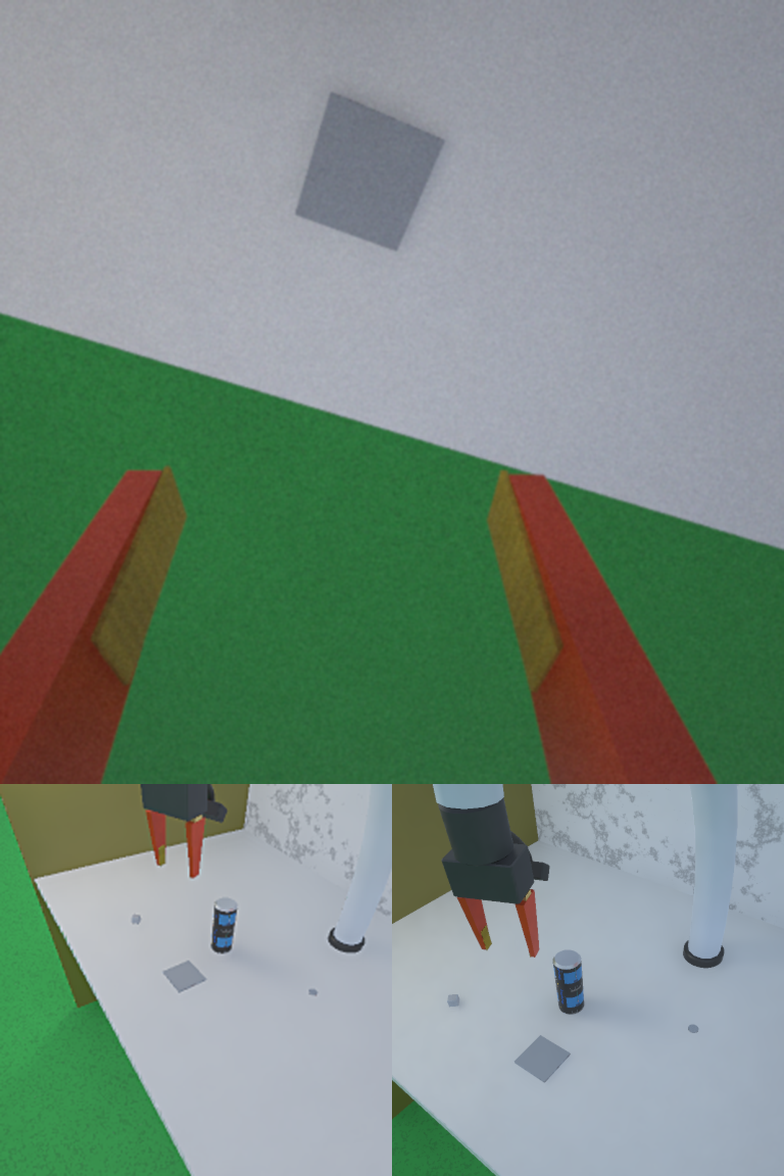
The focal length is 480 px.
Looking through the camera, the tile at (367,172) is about 30.2 cm away.
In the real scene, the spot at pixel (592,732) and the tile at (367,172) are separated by 30.3 cm, point to point.
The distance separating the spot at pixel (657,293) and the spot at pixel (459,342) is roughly 14.9 cm.
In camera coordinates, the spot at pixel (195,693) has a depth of 224.0 cm.
